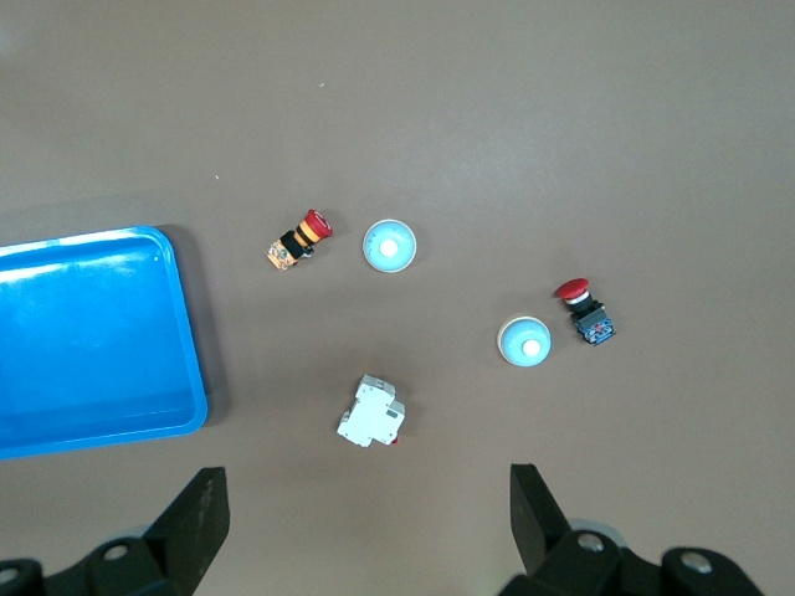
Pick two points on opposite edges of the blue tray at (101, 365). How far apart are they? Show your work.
Actual size ≈ 26.2 cm
Opposite edges: (77, 236), (105, 444)
Size in the image = √((105 − 77)² + (444 − 236)²) = 210 px
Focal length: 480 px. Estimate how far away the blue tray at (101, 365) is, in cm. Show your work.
Distance = focal length × actual size / size in the image = 480 × 26.2 / 210 = 59.9 cm
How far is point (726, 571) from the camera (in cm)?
9.2
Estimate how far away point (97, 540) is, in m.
0.664
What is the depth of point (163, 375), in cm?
61.9
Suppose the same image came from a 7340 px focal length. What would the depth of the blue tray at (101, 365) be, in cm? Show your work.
Distance = focal length × actual size / size in the image = 7340 × 26.2 / 210 = 915.8 cm
